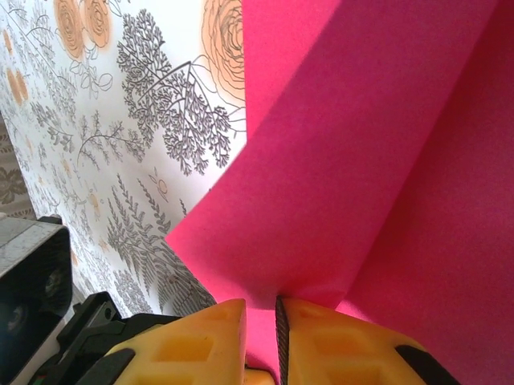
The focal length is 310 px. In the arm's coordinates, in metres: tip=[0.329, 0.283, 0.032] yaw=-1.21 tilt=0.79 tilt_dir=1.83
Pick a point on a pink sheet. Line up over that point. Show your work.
Pink sheet: pixel (291, 220)
Spot straight below the gripper: (264, 310)
Offset right in the image ≈ 0.008 m
Offset up in the image ≈ 0.032 m
Image right, in the arm's axes = (cos(yaw), sin(yaw)) = (cos(-1.21), sin(-1.21)) = (0.353, -0.936)
Image up, in the arm's axes = (-sin(yaw), cos(yaw)) = (0.936, 0.353)
Move = offset right · image right + offset up · image up = 0.008 · (0.353, -0.936) + 0.032 · (0.936, 0.353) = (0.033, 0.004) m
New position = tip + move = (0.329, 0.283) + (0.033, 0.004) = (0.362, 0.287) m
Length of the move = √(0.033² + 0.004²) = 0.033 m
Lined up to begin with (within 0.02 m)? 0.033 ≥ 0.02, so no
